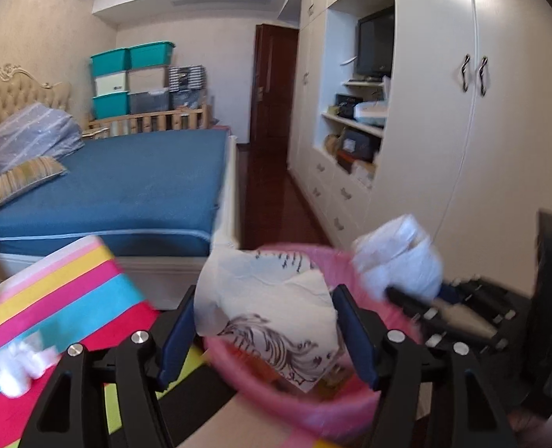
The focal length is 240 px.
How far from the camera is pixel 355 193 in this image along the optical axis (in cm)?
126.4

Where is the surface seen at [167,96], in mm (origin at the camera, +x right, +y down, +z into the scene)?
(-1346, -1619, 2487)

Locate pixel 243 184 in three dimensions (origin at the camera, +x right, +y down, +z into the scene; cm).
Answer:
(-34.7, -42.7, 256.8)

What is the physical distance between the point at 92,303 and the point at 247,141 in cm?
389.7

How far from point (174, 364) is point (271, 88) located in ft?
12.44

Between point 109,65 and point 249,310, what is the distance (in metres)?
3.60

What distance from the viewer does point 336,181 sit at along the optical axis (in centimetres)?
150.7

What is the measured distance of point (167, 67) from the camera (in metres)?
2.34

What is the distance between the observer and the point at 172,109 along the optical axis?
8.668 ft

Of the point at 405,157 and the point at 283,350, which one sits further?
the point at 405,157

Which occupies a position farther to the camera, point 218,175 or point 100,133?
point 100,133

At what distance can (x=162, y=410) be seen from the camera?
140mm

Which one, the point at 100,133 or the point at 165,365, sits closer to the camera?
the point at 165,365

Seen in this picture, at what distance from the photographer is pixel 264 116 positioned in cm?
343.4

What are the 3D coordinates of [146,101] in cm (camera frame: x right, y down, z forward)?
(-163.9, -158.2, 245.7)

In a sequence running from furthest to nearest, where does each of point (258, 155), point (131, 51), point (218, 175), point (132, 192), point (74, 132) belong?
1. point (258, 155)
2. point (131, 51)
3. point (74, 132)
4. point (218, 175)
5. point (132, 192)

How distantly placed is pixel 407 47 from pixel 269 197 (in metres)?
1.84

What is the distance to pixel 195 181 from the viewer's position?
0.90m

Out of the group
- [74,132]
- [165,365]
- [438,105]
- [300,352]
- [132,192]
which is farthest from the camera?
[74,132]

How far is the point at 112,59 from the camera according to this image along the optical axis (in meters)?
2.01

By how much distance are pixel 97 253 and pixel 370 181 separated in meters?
1.14

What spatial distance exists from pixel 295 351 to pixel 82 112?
357.4 cm

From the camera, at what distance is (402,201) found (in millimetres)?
861
